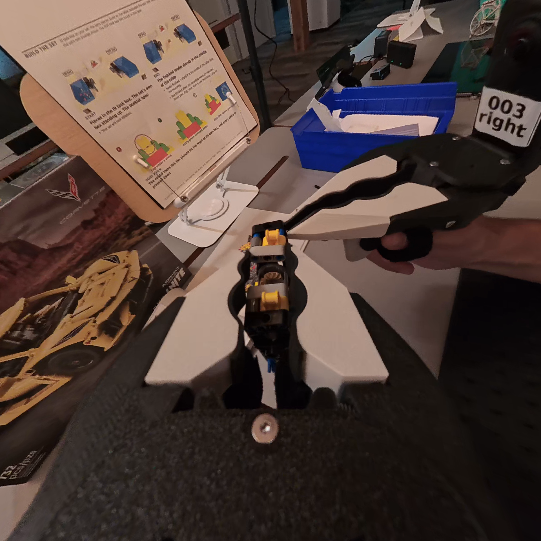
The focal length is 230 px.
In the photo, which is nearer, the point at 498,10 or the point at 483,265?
the point at 483,265

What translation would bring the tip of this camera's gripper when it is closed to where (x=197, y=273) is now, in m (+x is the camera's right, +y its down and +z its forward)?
(-0.154, 0.020, 0.323)

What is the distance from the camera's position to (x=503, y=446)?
0.218 meters

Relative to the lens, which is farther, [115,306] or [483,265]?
[115,306]

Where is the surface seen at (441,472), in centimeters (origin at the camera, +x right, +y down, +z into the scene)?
(3.5, 4.1, 4.6)

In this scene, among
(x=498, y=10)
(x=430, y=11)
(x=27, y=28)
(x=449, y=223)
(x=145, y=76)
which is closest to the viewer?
(x=449, y=223)

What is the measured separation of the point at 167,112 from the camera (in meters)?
0.387

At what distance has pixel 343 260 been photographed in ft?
1.349

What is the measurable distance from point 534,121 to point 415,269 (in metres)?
0.265

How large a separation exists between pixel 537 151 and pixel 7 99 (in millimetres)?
2677

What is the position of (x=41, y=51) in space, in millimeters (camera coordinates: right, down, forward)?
(-293, -280, 290)

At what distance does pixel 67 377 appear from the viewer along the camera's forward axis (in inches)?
13.01

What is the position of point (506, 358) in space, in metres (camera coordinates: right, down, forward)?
(0.266, 0.099, 0.256)

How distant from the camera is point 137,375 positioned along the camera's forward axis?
0.210 feet

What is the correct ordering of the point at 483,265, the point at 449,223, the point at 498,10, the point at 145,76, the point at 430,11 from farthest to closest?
the point at 430,11, the point at 498,10, the point at 145,76, the point at 483,265, the point at 449,223

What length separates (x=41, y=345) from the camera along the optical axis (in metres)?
0.296

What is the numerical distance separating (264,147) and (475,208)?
0.697 m

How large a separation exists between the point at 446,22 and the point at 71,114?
1.464 meters

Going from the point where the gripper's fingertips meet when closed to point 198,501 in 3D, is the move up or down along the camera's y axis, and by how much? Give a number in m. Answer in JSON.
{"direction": "down", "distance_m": 0.055}

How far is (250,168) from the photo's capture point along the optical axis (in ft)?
2.189

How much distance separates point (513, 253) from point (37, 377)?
0.571 metres

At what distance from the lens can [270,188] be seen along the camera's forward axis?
586 millimetres

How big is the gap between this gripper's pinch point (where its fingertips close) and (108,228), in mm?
295

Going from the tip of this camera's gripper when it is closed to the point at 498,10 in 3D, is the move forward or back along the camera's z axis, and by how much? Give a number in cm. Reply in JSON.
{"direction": "forward", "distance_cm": 59.8}

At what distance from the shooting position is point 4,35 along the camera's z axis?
27.1 cm

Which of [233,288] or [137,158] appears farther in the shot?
[137,158]

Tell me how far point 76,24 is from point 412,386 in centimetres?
53.4
